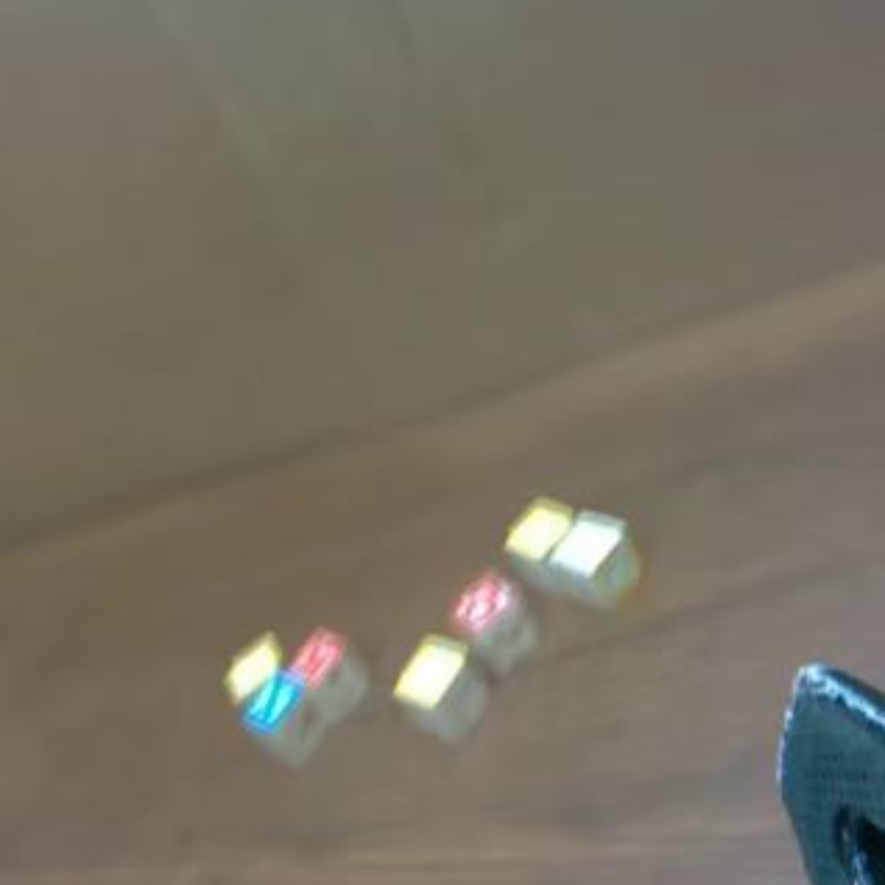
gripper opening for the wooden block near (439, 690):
0.04 m
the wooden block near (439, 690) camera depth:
0.44 m
